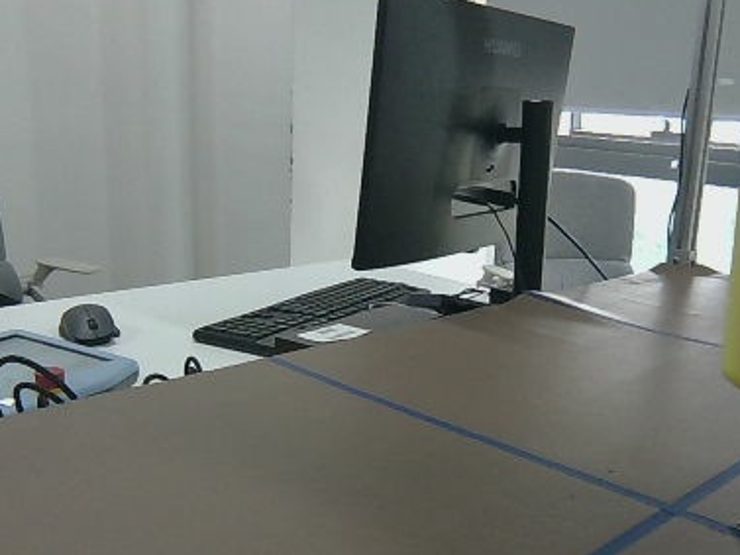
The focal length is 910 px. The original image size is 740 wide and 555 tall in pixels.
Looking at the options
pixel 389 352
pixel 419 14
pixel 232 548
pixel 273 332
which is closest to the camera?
pixel 232 548

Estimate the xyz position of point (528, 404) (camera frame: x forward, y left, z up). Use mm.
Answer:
(722, -128, -102)

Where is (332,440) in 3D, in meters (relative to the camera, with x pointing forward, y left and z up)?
(0.633, 0.026, -0.114)

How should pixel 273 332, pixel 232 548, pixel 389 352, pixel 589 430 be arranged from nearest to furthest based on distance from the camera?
pixel 232 548
pixel 589 430
pixel 389 352
pixel 273 332

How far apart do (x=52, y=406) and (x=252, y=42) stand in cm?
174.3

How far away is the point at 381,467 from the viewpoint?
59.1 centimetres

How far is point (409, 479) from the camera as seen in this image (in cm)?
57.6

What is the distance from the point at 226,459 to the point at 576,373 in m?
0.35

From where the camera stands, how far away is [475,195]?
1.19 m

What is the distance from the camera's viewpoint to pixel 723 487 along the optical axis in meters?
0.58

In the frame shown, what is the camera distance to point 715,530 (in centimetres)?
52.0

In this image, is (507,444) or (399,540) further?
(507,444)

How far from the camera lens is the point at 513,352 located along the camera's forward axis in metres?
0.87

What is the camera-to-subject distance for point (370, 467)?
59.0 centimetres

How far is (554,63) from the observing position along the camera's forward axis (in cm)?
128.2

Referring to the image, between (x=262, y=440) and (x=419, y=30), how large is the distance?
554mm

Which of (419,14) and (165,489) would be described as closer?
(165,489)

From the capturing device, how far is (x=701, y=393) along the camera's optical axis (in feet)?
2.52

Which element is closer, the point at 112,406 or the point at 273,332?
the point at 112,406

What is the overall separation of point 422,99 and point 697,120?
0.44 m

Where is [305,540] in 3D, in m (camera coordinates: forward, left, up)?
(0.493, 0.036, -0.145)

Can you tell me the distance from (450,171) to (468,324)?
0.813 feet

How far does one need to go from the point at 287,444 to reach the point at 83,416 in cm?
15.5
